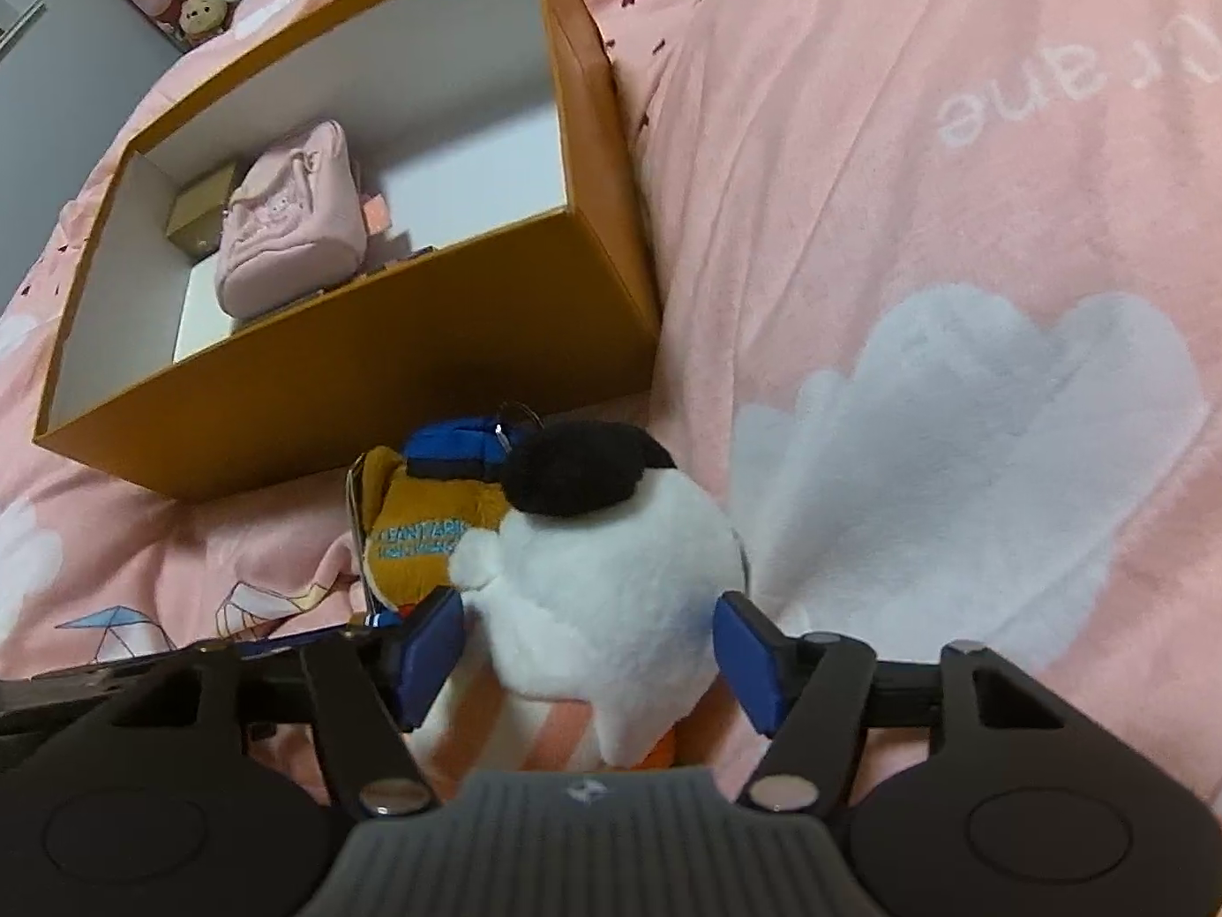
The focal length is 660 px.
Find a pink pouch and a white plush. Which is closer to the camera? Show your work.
Pink pouch: pixel (288, 231), depth ~ 30.5 cm
White plush: pixel (611, 585), depth ~ 13.3 cm
Compare the depths: 13.3 < 30.5
Closer to the camera: white plush
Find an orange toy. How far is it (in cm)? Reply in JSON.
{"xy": [420, 532], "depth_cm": 20.7}
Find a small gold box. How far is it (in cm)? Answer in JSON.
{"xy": [195, 214], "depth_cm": 34.8}
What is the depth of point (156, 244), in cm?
34.8
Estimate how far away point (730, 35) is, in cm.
21.5
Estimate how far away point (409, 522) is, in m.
0.210
